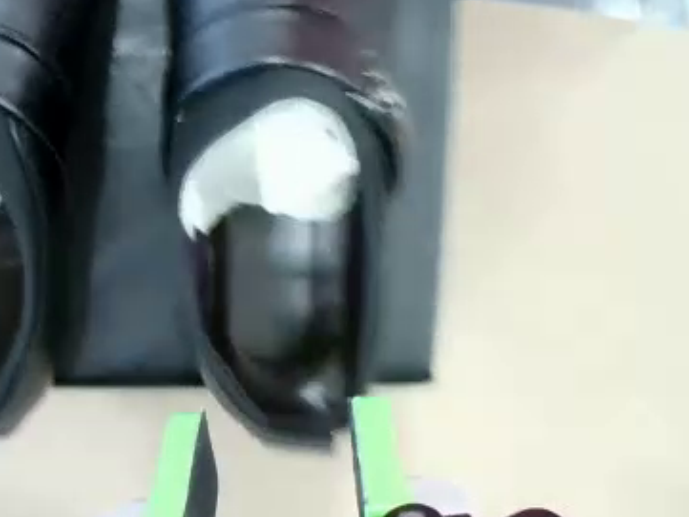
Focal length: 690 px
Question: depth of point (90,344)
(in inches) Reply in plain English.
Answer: Along the camera's viewing axis, point (90,344) is 11 inches out.

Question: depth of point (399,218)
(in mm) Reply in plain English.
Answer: The depth of point (399,218) is 296 millimetres.

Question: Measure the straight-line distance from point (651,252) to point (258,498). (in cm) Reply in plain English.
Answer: A string stretched from point (651,252) to point (258,498) would measure 27 centimetres.

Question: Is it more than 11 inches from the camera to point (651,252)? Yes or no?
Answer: yes

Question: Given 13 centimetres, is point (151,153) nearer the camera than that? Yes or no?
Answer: no

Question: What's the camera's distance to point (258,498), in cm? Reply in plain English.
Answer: Seen from the camera, point (258,498) lies at a depth of 36 centimetres.

